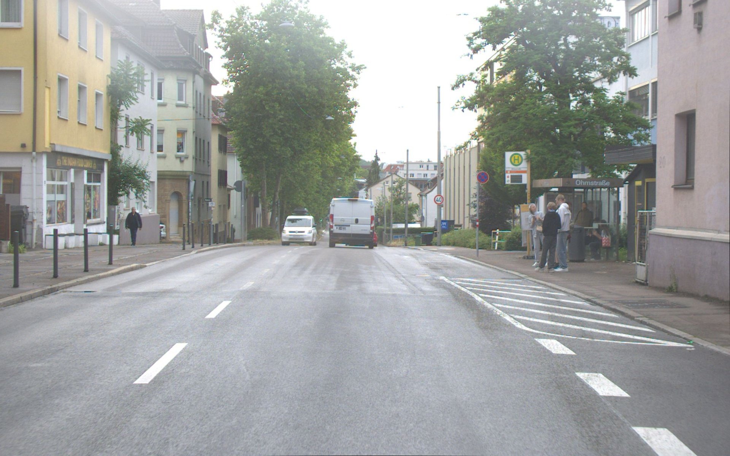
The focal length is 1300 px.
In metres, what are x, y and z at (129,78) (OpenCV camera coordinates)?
(-9.75, -6.04, 54.44)

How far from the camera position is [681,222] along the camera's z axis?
2429 centimetres

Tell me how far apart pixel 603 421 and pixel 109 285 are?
1572 cm

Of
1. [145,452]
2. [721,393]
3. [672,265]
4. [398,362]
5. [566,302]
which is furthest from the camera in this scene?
[672,265]

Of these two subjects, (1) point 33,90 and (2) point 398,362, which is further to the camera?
(1) point 33,90

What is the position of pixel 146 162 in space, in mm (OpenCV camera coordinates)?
(-10378, -2933, 62596)

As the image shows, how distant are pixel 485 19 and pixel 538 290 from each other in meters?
21.7

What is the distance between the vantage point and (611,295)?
2414 centimetres

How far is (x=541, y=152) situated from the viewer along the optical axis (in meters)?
43.0

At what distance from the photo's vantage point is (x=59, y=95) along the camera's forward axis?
4319cm

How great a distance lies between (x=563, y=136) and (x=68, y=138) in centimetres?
1706

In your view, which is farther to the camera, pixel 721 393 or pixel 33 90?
pixel 33 90

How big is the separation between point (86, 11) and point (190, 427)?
4034 cm

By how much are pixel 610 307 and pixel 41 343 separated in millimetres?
10483

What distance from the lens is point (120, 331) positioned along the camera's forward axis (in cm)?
1509

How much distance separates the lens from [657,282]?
26465 mm

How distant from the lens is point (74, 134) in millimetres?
45336

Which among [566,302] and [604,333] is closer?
[604,333]

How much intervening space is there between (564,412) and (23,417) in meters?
4.02

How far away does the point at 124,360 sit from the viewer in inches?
488

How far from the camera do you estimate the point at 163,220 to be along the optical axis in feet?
221

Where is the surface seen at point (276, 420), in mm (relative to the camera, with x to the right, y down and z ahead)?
(-594, 1353, 8982)

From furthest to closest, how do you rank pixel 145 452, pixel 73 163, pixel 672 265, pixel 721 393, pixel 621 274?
pixel 73 163 → pixel 621 274 → pixel 672 265 → pixel 721 393 → pixel 145 452
